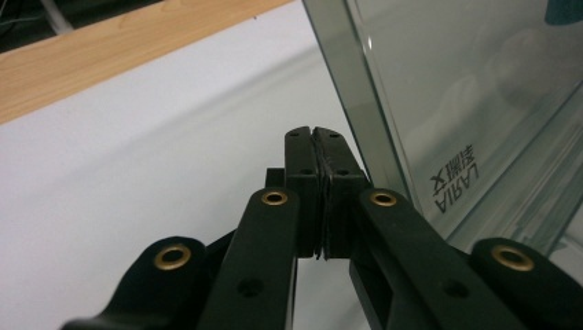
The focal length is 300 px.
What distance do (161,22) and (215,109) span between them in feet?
0.461

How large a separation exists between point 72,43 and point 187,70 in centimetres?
11.8

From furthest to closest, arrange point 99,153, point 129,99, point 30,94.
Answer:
1. point 30,94
2. point 129,99
3. point 99,153

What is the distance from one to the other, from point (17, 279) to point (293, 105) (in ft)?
0.524

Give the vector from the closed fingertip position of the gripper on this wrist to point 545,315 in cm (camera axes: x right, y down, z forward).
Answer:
(3.2, 2.3, -6.3)

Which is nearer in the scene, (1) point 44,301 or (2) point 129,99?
(1) point 44,301

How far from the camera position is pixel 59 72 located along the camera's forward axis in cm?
22.0

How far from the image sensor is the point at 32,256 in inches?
5.05

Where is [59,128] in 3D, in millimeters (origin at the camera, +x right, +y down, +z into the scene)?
(-131, -21, 168)

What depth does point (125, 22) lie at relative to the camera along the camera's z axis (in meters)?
0.261

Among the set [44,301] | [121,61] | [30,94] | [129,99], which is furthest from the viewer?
[121,61]

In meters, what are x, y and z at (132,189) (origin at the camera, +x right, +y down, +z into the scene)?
(-0.081, 0.012, 0.151)

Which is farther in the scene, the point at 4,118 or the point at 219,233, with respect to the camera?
the point at 4,118

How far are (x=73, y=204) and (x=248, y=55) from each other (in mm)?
144

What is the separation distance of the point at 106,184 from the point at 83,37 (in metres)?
0.168

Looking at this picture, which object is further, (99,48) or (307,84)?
(99,48)

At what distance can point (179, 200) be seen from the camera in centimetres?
14.9

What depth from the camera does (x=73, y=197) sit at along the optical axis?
145 millimetres

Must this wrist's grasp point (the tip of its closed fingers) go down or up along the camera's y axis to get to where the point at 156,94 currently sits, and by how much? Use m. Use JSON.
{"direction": "up", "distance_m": 0.047}

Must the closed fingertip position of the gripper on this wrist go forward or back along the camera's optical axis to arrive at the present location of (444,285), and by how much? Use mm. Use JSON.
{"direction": "back", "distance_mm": 60}

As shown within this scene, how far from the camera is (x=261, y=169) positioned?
163 mm

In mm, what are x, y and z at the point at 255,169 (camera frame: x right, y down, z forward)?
(-20, 3, 163)

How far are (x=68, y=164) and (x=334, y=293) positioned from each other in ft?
0.491

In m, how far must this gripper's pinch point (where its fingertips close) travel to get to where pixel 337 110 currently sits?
0.092

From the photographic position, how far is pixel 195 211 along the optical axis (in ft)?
0.481

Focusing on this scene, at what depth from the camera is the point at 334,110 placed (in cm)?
19.3

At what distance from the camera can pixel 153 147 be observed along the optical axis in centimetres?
16.6
